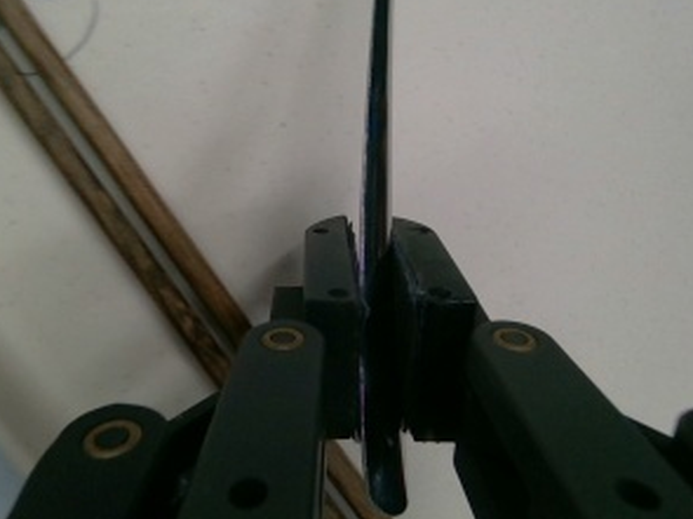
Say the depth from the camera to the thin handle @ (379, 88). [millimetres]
Approximately 97 millimetres

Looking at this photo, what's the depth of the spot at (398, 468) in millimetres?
Approximately 85 millimetres

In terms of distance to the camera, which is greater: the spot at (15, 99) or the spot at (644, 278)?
The spot at (644, 278)

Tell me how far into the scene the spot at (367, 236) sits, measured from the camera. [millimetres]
Approximately 94 millimetres

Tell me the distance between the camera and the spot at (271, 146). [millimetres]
Approximately 111 millimetres

